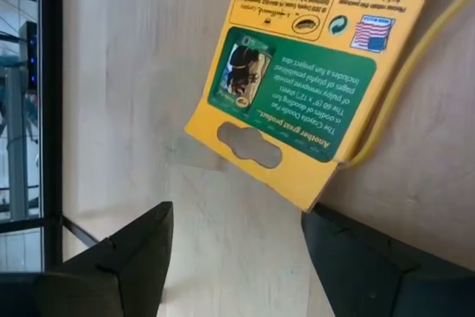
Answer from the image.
> What would it take, sideways and vertically, for the arm to point at the green label seen at x=306, y=88 (m)? Leave out the unit. Use signs: + is right and up.
[+0.021, +0.046]
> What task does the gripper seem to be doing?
It seems to be reaching to pick up a yellow cardboard package from the table.
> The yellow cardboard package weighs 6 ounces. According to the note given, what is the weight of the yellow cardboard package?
6 ounces
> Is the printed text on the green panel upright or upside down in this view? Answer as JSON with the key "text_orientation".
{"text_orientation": "upside down"}
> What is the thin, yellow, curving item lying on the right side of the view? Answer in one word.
Cable
